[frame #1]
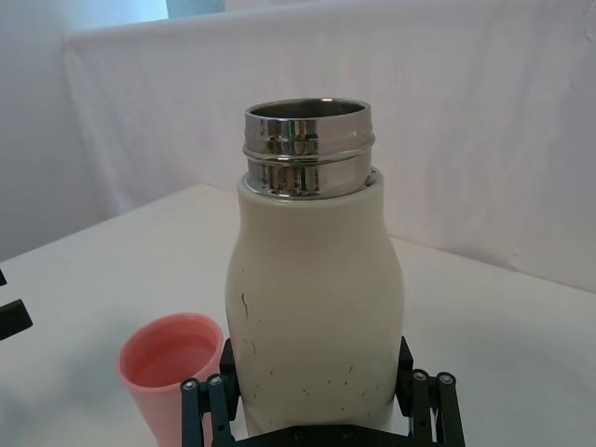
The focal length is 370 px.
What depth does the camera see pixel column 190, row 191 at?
72 cm

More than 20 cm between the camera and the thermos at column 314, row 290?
No

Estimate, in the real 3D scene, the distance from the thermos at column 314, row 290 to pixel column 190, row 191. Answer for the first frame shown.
65 cm

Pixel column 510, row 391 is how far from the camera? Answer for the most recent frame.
29 cm

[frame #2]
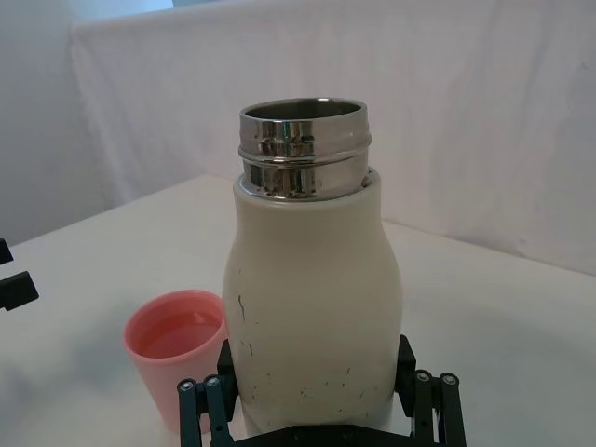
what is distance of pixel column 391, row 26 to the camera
40 cm

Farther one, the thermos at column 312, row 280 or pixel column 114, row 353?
Pixel column 114, row 353

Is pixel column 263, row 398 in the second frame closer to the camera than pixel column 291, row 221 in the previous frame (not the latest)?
No

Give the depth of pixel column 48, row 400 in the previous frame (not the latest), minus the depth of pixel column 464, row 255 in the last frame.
-13 cm

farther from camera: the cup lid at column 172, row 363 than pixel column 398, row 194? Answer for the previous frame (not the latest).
No

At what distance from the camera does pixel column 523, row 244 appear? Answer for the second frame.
42 cm

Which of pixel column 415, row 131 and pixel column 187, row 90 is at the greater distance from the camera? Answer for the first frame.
Pixel column 187, row 90

